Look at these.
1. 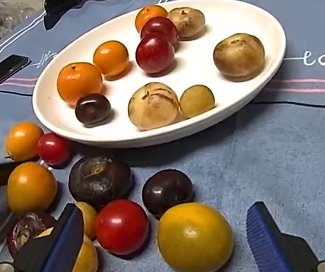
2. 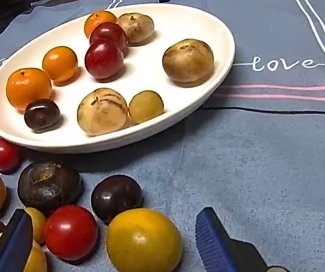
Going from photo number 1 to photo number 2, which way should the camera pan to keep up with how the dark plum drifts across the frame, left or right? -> left
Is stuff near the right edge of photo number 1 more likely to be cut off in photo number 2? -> no
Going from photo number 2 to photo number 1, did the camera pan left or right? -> left
